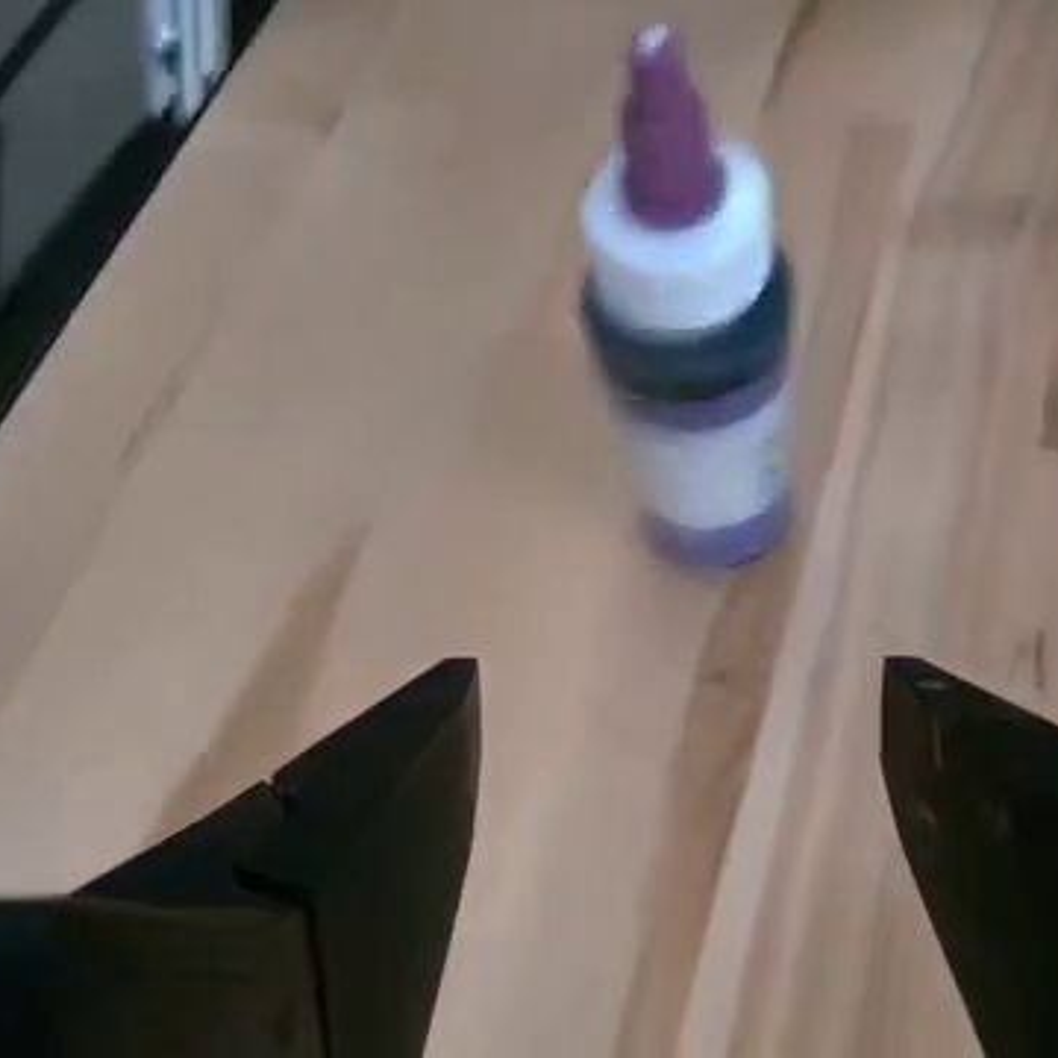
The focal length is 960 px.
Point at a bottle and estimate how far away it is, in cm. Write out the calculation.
Position in the image: (686, 307)
Edge pixels: (583, 296), (792, 296)
Size in the image = 792 - 583 = 209 px
Real size ≈ 3.2 cm
Distance from the camera = focal length × real size / size in the image = 960 × 3.2 / 209 = 14.7 cm
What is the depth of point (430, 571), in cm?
22.7
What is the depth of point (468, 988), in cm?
18.4
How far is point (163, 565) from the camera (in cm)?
24.2
